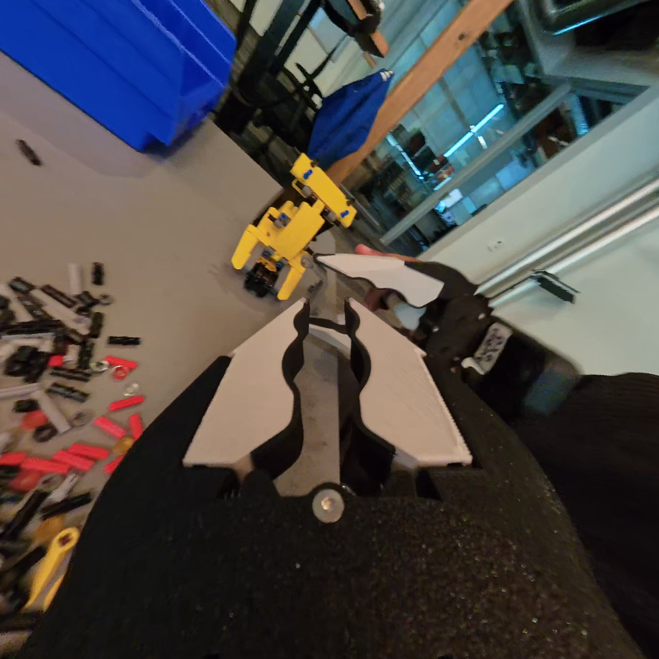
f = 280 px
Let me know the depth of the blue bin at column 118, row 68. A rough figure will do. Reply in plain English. The range from the camera to the blue bin at column 118, row 68 is 9in.
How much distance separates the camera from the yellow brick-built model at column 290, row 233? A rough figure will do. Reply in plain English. Measured from the camera, the yellow brick-built model at column 290, row 233 is 10in away.
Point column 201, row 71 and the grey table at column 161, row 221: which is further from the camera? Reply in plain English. Between point column 201, row 71 and the grey table at column 161, row 221, the one lying at greater depth is point column 201, row 71.
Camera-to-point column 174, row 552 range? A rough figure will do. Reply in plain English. The depth at point column 174, row 552 is 2in.
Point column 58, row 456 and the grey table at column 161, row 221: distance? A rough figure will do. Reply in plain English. distance from point column 58, row 456 to the grey table at column 161, row 221 is roughly 8in
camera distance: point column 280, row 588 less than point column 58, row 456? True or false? True
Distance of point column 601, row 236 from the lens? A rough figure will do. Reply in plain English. From where the picture was taken, point column 601, row 236 is about 88in away.
